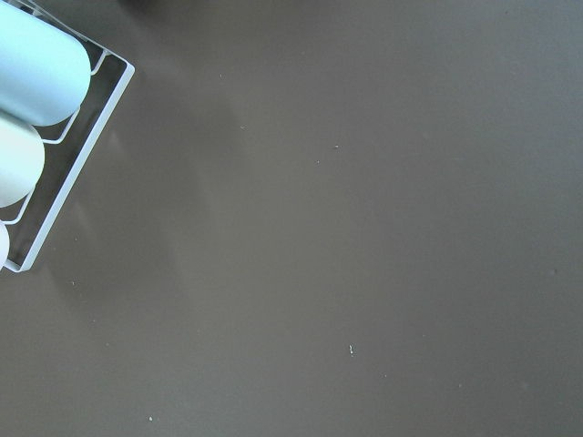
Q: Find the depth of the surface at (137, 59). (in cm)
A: 39.7 cm.
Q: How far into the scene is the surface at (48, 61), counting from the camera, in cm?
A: 29.1 cm.
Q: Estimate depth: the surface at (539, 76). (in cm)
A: 38.2 cm.
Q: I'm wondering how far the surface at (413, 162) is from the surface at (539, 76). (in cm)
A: 13.6 cm.
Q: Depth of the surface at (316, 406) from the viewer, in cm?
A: 40.6 cm.
